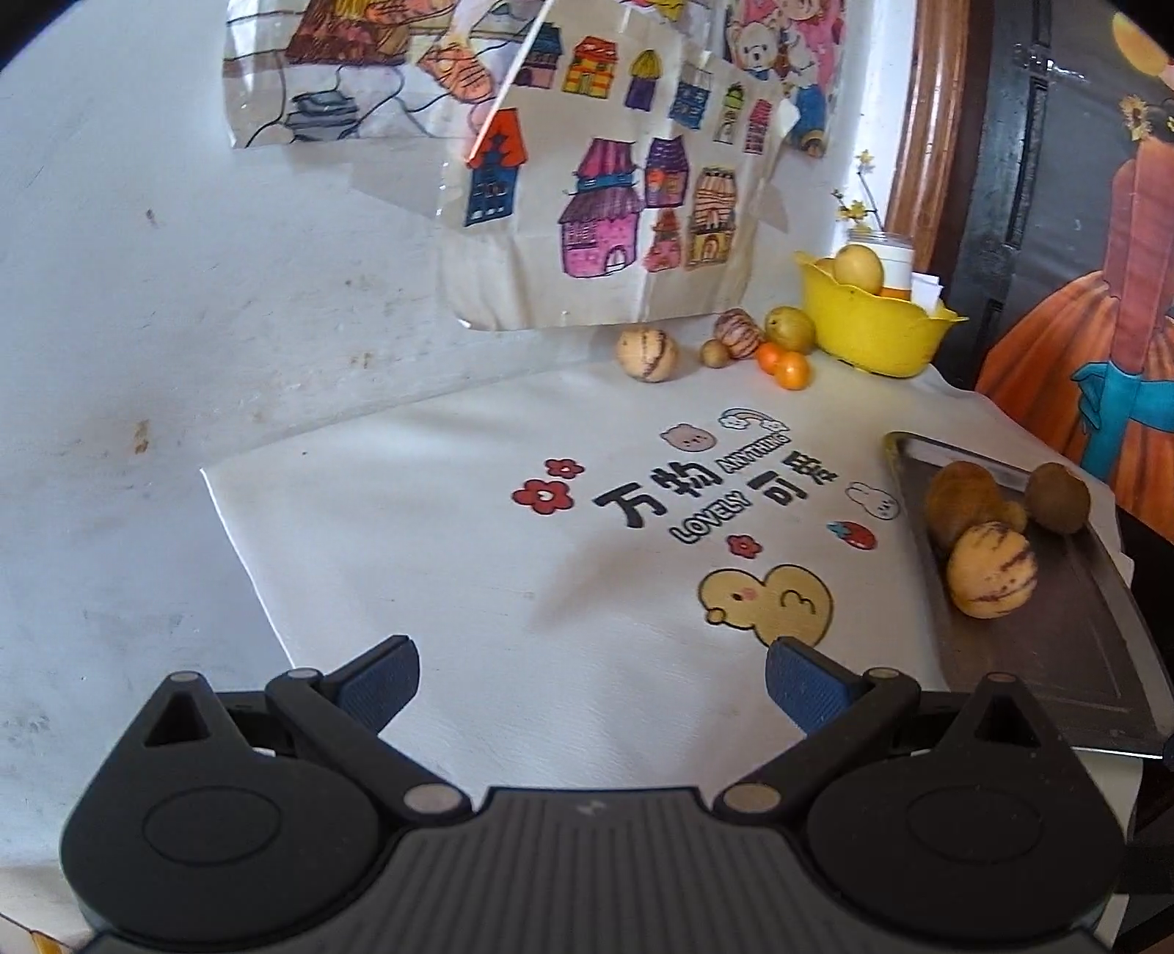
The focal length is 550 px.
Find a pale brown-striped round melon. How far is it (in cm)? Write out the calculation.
Location: (735, 329)
Endpoints: (720, 315), (756, 350)
Size in the image = sqrt((756 - 720)^2 + (350 - 315)^2) = 50 px
Real size: about 4.7 cm
Distance = focal length * real size / size in the image = 550 * 4.7 / 50 = 51.7 cm
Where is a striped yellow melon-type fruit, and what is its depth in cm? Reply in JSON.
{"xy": [992, 571], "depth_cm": 21.6}
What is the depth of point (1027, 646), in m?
0.22
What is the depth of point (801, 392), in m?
0.47
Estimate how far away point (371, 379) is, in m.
0.32
